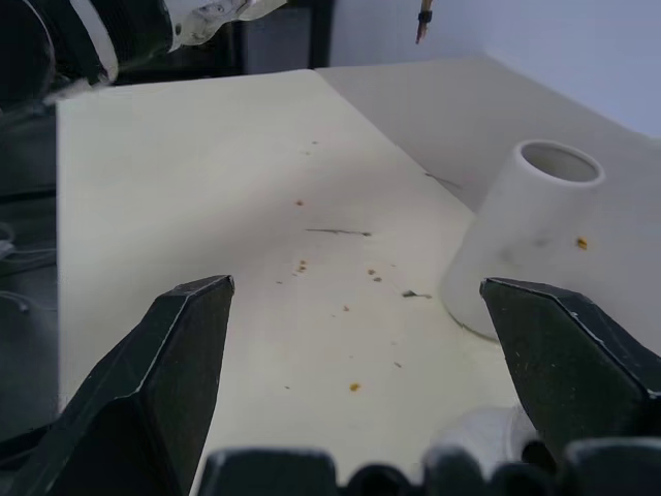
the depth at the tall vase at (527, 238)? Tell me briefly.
Measured from the camera, the tall vase at (527, 238) is 0.256 m away.
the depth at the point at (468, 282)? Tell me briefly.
Measured from the camera, the point at (468, 282) is 0.299 m away.
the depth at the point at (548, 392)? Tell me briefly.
Measured from the camera, the point at (548, 392) is 0.077 m away.
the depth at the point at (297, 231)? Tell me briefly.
Measured from the camera, the point at (297, 231) is 0.392 m away.
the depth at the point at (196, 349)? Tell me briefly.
Measured from the camera, the point at (196, 349) is 0.076 m away.
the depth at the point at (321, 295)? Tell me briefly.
Measured from the camera, the point at (321, 295) is 0.339 m away.
